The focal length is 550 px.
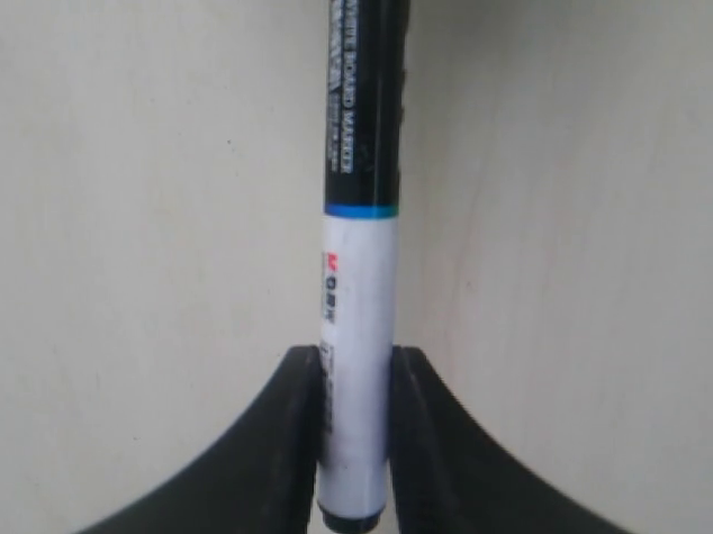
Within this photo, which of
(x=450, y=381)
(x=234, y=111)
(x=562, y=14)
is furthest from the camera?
(x=450, y=381)

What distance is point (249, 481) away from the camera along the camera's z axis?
7.0cm

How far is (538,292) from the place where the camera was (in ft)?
0.492

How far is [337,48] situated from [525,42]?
53mm

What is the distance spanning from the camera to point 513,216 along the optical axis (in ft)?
0.467

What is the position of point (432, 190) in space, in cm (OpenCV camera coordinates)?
(2.0, -2.0, 14.4)

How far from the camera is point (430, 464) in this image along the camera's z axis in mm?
76

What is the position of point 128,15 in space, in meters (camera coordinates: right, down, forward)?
(-0.059, -0.066, 0.142)

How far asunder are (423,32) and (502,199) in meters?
0.045

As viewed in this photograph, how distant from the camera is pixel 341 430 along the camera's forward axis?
107 mm

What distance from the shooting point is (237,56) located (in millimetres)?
141

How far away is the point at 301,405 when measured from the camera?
91mm

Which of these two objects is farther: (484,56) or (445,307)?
(445,307)

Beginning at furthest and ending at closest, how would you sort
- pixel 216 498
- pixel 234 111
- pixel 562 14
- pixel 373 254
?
pixel 234 111 > pixel 562 14 > pixel 373 254 > pixel 216 498

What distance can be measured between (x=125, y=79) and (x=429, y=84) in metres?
0.083

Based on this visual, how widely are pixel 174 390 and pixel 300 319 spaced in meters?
0.060

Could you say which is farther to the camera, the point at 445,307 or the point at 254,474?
the point at 445,307

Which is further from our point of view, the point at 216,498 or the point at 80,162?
the point at 80,162

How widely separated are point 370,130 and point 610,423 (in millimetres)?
119

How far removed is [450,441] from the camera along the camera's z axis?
0.269 ft

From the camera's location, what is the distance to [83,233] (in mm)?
177

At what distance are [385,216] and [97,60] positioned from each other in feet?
0.338

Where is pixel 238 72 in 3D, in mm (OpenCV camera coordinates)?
(-31, -51, 143)
